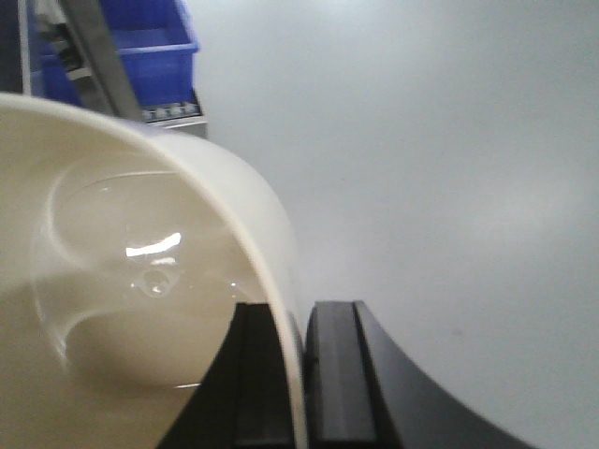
### The spot at pixel (384, 107) or the white bin seen at (121, 281): which one is farther away from the camera?
The spot at pixel (384, 107), it's more distant.

### Compute the depth of the spot at pixel (311, 109) in camera coordinates.
Approximately 108.4 cm.

### Find the depth of the spot at pixel (192, 339).
Around 17.7 cm.

### Quick one: depth of the spot at pixel (282, 366)?
About 9.2 cm from the camera.

